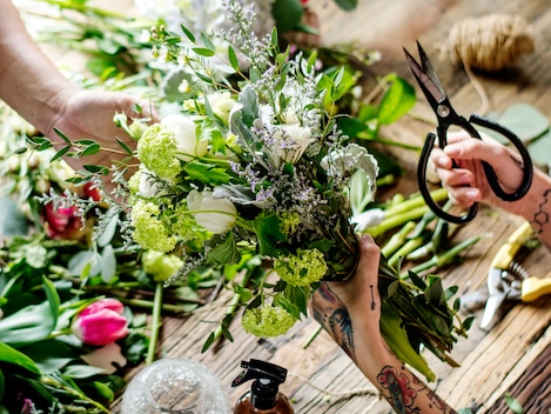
The camera's distance to the clear glass jar comes out to 5.0 feet.
The camera's distance to the black handled scissors comes out to 5.0 feet.
The camera's distance to the hand holding bouquet @ (266, 191) comes out to 4.3 feet.
The camera's distance to the brown string @ (489, 45) comes out to 6.1 feet.
